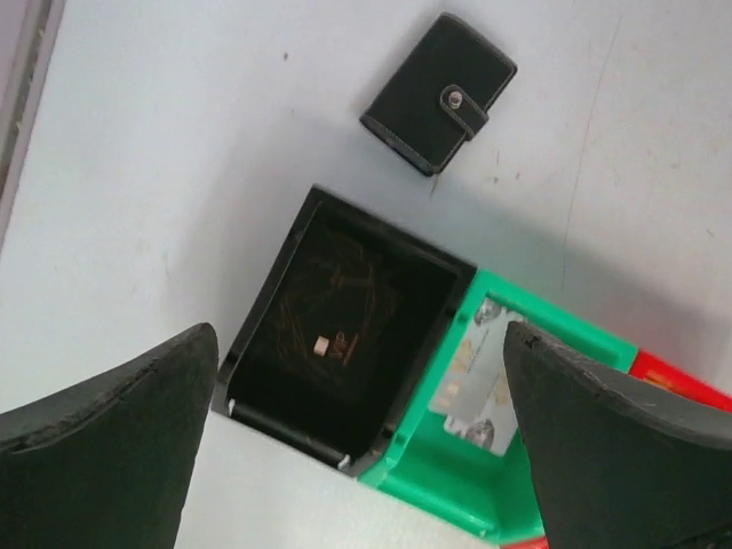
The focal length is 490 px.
- Straight-line check: does the card holder near (438, 94) lie more than 20 inches from the fingertips?
a: No
b: Yes
- a
- in the photo, which way should the gripper shift sideways to get in line with the pale shiny card near (476, 379)?
a: left
b: right
- b
- Toward the pale shiny card near (476, 379), does the card holder near (438, 94) need to move up or down in the image?
a: down
b: up
- a
